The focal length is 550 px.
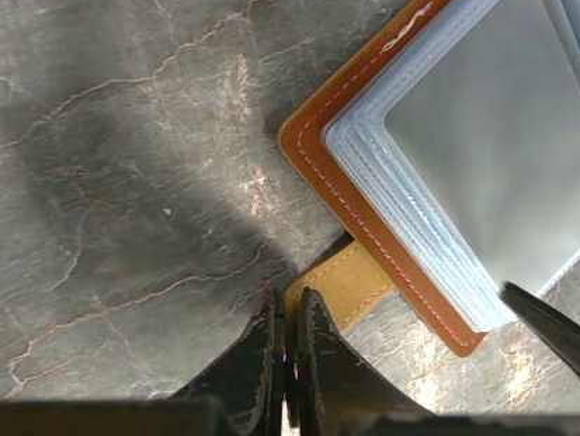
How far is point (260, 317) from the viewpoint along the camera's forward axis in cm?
12.3

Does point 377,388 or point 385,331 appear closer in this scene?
point 377,388

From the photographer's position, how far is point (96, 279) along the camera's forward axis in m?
0.130

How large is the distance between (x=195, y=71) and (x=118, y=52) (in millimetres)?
16

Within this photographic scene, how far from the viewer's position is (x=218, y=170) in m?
0.131

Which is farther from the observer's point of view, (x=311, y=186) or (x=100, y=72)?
(x=311, y=186)

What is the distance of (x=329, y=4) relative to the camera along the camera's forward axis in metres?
0.126

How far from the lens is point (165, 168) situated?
0.414 feet

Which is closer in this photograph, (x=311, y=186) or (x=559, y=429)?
(x=559, y=429)

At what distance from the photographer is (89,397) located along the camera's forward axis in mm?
141

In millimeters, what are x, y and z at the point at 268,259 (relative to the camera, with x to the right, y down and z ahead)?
(-6, 11, 146)

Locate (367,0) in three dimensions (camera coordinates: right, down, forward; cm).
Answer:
(1.8, -5.0, 12.9)

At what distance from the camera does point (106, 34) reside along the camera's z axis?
0.112 meters

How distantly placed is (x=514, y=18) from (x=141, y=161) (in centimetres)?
9.7

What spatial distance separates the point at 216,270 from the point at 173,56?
5.3 cm

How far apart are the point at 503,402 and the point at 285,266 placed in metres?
0.121

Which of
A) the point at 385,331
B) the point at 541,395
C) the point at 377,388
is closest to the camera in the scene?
the point at 377,388

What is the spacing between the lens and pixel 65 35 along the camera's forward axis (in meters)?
0.109

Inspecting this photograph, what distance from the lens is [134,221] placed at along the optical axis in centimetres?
12.8

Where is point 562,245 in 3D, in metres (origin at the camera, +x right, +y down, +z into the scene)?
(0.083, 0.008, 0.166)

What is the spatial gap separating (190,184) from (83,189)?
0.077 feet

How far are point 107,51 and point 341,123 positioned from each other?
53mm

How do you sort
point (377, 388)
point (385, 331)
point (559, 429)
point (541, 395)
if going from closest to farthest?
point (559, 429)
point (377, 388)
point (385, 331)
point (541, 395)
